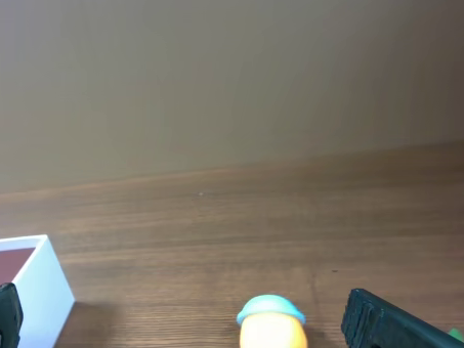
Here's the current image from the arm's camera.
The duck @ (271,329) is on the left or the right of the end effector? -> right
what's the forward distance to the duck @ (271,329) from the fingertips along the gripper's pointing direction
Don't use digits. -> four inches
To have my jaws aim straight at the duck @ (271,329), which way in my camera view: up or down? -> down
